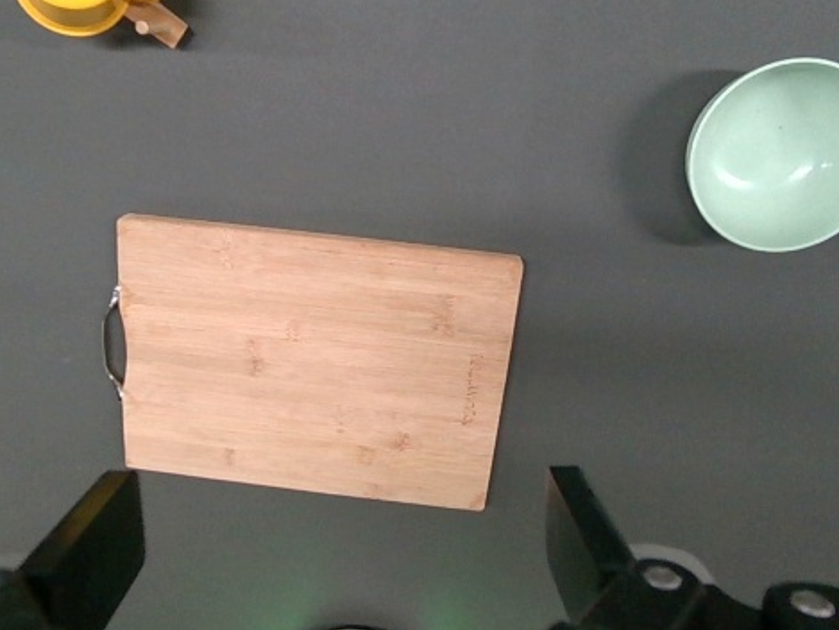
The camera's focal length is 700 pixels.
Input: Which way is the wooden cutting board at 303,360 from the fingertips, left or right, and how far? Answer in inches. Format: JSON Use signs: + is right.
Output: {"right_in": -2.5}
Input: Estimate the distance between the camera and the wooden cutting board at 303,360. Answer in inches. Format: JSON
Output: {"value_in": 23.3}
